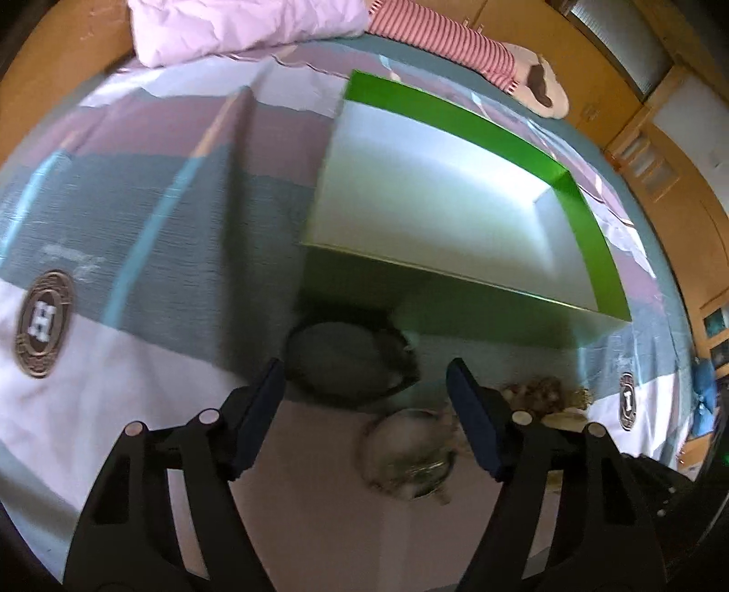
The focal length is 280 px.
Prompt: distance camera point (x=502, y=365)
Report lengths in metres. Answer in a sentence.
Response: Point (x=502, y=365) sits 0.188 metres from the camera.

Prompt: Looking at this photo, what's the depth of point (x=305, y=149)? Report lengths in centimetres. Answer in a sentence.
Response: Point (x=305, y=149) appears at a camera distance of 22.9 centimetres.

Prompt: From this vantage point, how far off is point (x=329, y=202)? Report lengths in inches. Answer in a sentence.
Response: Point (x=329, y=202) lies at roughly 8.0 inches from the camera.

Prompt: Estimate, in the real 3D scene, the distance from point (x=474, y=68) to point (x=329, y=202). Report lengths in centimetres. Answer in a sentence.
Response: From point (x=474, y=68) to point (x=329, y=202) it is 88.0 centimetres.

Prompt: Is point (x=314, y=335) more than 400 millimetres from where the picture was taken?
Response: no

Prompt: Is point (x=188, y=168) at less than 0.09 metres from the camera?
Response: no

